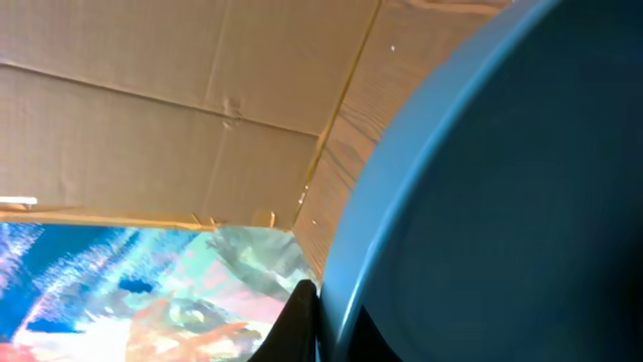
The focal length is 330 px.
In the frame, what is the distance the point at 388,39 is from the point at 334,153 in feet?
0.673

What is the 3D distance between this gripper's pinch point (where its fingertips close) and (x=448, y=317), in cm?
7.2

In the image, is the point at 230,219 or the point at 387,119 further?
the point at 230,219

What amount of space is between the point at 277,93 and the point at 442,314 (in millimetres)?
469

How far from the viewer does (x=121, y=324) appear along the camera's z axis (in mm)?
633

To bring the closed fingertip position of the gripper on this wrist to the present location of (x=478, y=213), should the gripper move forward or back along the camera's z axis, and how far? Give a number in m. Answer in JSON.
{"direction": "forward", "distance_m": 0.031}

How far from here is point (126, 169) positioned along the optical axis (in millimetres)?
495

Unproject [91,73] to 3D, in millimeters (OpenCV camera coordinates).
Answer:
(-302, -140, 421)

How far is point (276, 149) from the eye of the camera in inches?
23.12

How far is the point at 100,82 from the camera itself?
0.429 metres

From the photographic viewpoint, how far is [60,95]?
417mm

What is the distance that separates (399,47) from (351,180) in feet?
0.693

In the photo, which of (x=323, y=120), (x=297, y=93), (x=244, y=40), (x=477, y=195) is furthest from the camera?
(x=323, y=120)

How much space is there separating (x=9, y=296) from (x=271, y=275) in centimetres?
44.6

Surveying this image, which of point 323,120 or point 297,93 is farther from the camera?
point 323,120

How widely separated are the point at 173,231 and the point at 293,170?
0.803ft

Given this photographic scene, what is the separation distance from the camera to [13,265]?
0.500 meters

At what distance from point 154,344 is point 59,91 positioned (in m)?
0.543

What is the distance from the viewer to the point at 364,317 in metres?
0.069

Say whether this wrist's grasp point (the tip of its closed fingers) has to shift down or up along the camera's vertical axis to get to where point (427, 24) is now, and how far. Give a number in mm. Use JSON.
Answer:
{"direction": "up", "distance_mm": 242}

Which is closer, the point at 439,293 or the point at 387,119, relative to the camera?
the point at 439,293

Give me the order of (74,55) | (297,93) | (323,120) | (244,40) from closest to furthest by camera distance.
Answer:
(74,55) → (244,40) → (297,93) → (323,120)

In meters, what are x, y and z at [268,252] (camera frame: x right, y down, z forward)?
(-0.119, 0.154, 0.707)

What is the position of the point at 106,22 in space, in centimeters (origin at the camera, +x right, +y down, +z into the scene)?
(-27.1, -19.8, 40.3)

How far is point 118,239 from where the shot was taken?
1.807ft

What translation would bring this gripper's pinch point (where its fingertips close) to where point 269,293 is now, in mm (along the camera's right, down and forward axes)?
(-126, 228, 671)

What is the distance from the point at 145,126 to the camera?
478 millimetres
